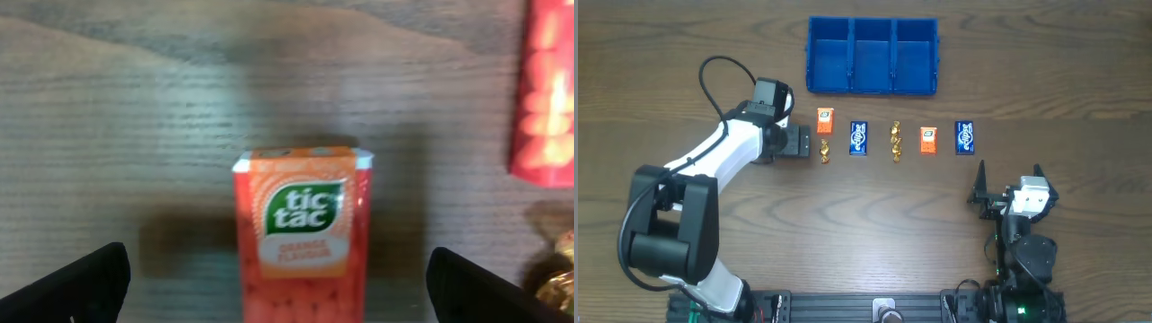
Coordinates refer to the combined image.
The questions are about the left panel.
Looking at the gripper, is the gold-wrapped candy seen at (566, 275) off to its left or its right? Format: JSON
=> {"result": "right"}
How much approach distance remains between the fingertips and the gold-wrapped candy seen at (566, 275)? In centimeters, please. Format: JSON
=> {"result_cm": 0.5}
